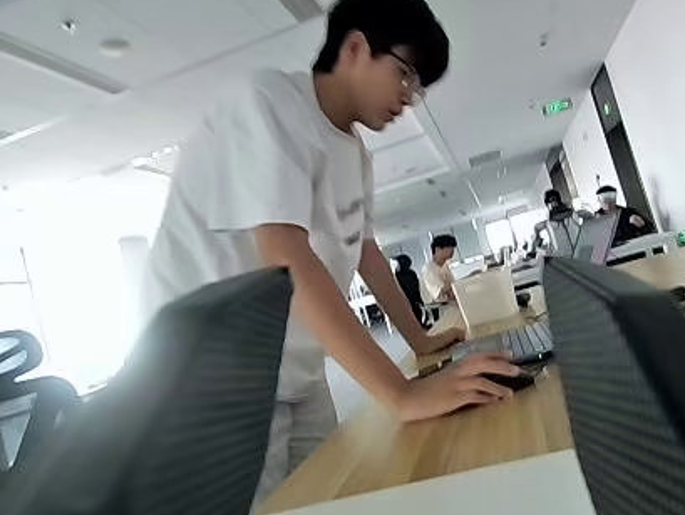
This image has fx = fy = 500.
[request] distance from the spot at pixel (324, 96) to the spot at pixel (298, 161)? In millimetres, please.
[reply] 173 millimeters
[request] From this vantage point, how far off is the spot at pixel (275, 108)? In millimetres, please.
[reply] 862 millimeters
[request] Find the depth of the spot at pixel (298, 161). In millimetres, please.
[reply] 852 millimeters
[request] Who's closer to the camera, the spot at pixel (260, 255) or the spot at pixel (473, 400)?
[reply] The spot at pixel (473, 400)
